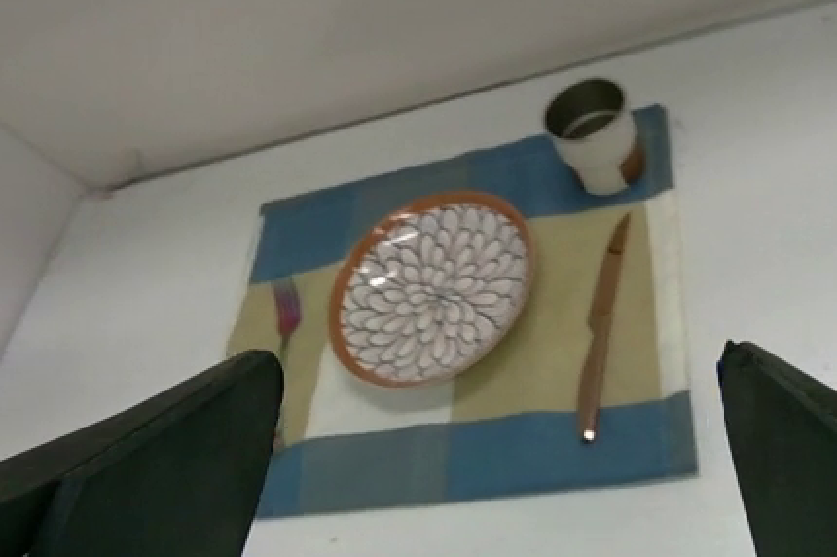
- Width across the cup at (588, 121), please. Tell me briefly.
- Roughly 7.1 centimetres.
- Estimate, in the real 3D scene, the distance from the cup at (588, 121) to the knife at (610, 267). Tell me briefly.
- roughly 13.9 centimetres
- How far is the knife at (610, 267) from me, looking through this camera? Tell me briefly.
- 65.8 centimetres, roughly.
- In the real world, how long is the cup at (588, 121)? Tell me briefly.
- Somewhere around 10.3 centimetres.
